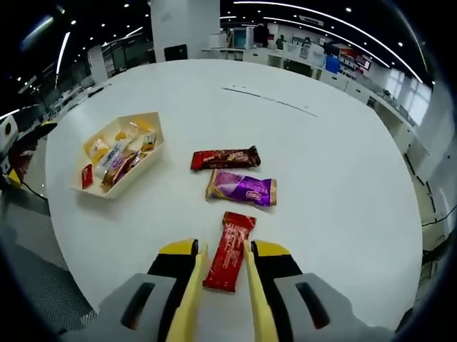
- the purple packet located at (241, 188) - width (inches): 1.3
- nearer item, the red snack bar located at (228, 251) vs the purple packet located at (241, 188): red snack bar
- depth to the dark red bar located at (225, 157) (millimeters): 212
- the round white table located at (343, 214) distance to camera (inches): 6.4
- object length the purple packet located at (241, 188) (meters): 0.084
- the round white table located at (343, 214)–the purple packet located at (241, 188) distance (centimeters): 15.5
